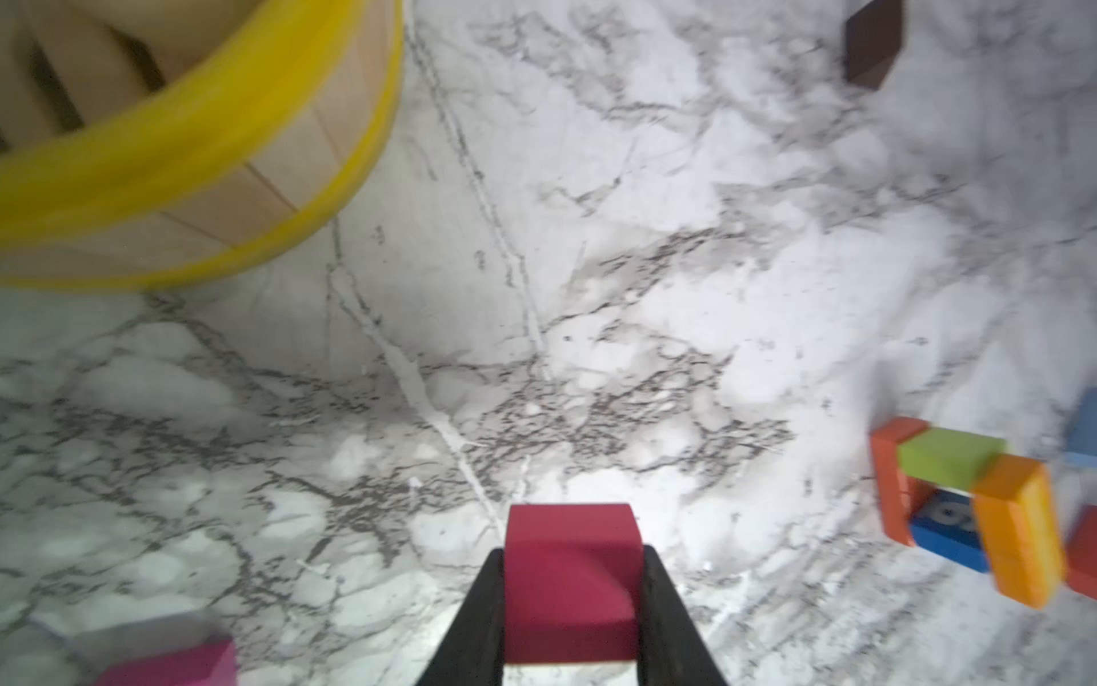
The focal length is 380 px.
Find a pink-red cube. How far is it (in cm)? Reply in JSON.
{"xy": [573, 551], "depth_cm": 8.2}
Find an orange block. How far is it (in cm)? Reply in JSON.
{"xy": [904, 491], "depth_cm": 20.6}
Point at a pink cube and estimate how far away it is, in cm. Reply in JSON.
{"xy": [203, 665], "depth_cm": 11.1}
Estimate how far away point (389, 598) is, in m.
0.14
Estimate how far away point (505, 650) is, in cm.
8.0
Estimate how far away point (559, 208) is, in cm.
15.1
